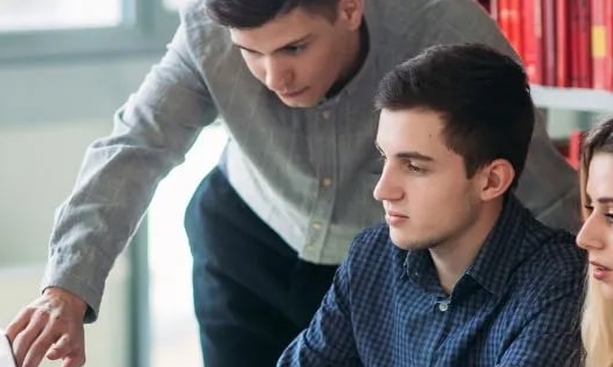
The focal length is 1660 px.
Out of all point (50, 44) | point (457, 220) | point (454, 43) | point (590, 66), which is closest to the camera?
point (457, 220)

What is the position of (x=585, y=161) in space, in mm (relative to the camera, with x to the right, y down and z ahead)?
(322, -25, 1917)

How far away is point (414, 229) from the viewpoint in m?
2.01

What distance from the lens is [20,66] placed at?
414cm

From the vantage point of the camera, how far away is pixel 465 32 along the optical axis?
97.0 inches

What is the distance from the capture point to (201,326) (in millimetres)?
2779

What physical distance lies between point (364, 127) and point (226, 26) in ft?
1.12

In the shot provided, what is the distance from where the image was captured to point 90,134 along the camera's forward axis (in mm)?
4381

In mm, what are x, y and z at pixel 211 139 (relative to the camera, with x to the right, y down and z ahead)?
(-273, -126, 4747)

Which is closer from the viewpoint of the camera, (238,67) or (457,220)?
(457,220)

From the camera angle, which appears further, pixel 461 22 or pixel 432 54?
pixel 461 22

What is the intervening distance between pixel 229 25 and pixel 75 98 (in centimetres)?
210

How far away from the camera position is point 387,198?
6.62ft

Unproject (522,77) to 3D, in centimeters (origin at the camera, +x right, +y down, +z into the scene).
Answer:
(28, -14, 214)

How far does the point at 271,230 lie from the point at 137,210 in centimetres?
30

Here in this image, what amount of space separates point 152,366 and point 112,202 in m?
2.25

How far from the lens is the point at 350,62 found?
2.44 meters

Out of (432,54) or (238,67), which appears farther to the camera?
(238,67)

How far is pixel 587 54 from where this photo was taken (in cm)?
317

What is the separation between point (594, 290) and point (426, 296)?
11.1 inches

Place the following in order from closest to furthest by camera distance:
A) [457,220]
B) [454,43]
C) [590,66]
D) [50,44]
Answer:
[457,220], [454,43], [590,66], [50,44]

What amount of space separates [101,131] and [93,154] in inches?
74.8

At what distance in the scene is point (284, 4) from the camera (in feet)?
7.18
